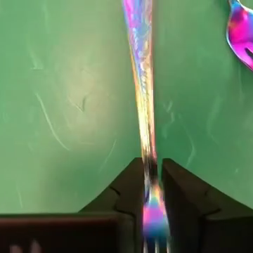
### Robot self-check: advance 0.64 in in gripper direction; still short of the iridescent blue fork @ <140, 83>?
Yes

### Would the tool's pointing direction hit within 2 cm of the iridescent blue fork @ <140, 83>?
No

